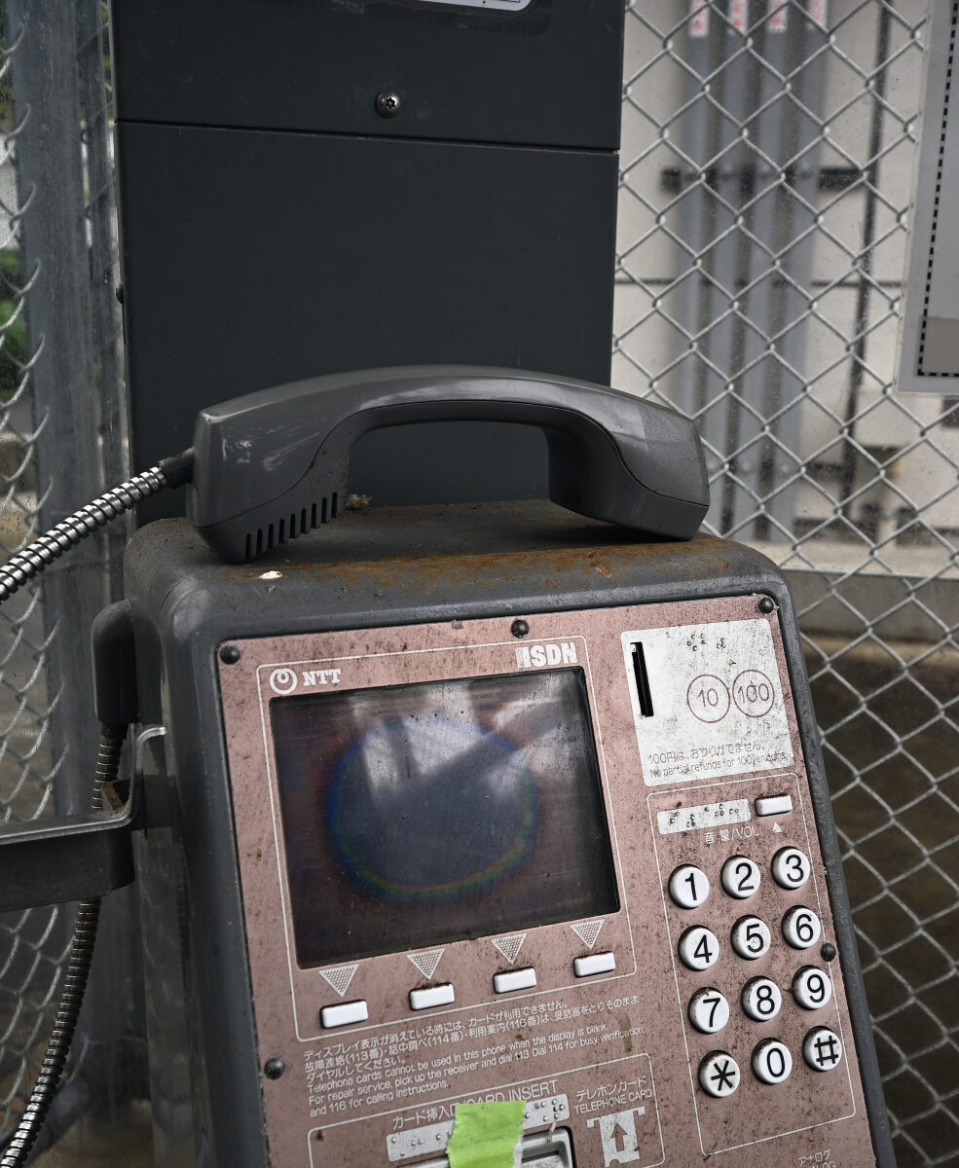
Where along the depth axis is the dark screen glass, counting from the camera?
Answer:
Around 63.4 centimetres.
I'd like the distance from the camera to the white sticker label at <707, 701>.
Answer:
Around 66.9 centimetres.
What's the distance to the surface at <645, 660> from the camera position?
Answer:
Around 66.3 centimetres.
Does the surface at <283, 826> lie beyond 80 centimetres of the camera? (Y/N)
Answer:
N.
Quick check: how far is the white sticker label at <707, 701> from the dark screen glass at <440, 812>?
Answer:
Around 11.7 centimetres.
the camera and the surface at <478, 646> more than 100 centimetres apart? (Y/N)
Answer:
N.
